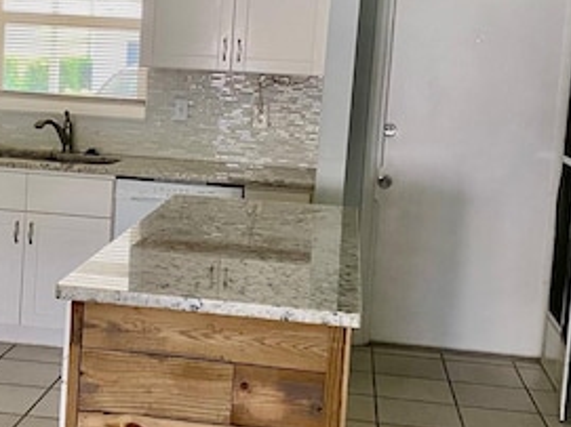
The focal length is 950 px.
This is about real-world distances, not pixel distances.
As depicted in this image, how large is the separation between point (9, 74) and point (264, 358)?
3291 mm

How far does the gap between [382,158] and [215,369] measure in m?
2.92

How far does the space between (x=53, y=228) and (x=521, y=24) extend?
2455 millimetres

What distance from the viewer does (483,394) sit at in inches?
173

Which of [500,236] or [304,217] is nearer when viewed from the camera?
[304,217]

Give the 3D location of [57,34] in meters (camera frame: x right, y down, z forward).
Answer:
(-1.18, -0.93, 4.81)

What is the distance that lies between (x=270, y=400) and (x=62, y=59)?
3.21 m

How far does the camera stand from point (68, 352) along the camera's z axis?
2.05 m

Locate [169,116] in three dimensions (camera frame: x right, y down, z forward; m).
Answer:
(-0.59, -0.49, 4.78)

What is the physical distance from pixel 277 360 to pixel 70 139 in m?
2.93

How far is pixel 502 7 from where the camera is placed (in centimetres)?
473

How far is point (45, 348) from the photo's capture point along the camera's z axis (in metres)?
4.43

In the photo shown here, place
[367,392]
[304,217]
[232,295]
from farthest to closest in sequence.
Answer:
1. [367,392]
2. [304,217]
3. [232,295]

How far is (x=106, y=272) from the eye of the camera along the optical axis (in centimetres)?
211

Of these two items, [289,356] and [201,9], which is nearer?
[289,356]

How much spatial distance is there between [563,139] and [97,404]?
325cm

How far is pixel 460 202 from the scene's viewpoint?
16.0 ft

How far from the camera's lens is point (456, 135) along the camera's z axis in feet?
15.8

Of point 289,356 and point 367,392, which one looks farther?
point 367,392

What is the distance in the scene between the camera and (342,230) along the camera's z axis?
2.95m

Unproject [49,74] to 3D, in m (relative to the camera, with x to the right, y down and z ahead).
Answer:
(-1.23, -0.73, 4.83)

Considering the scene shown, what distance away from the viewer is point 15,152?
4.71 meters

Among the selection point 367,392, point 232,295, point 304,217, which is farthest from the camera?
point 367,392
